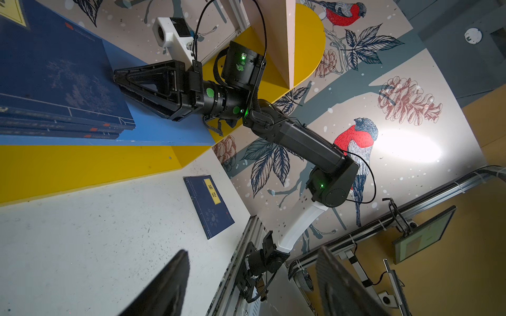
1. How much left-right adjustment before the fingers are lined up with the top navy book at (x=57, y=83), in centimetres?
Left: 18 cm
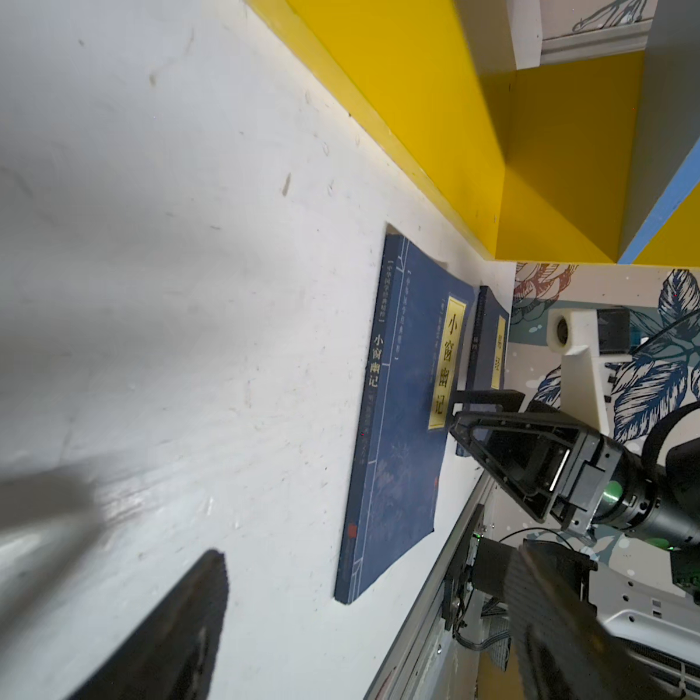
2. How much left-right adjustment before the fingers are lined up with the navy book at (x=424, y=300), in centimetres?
Right: 4 cm
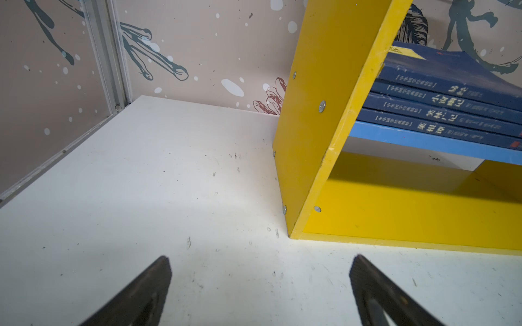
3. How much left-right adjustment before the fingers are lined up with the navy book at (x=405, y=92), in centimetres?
Right: 11 cm
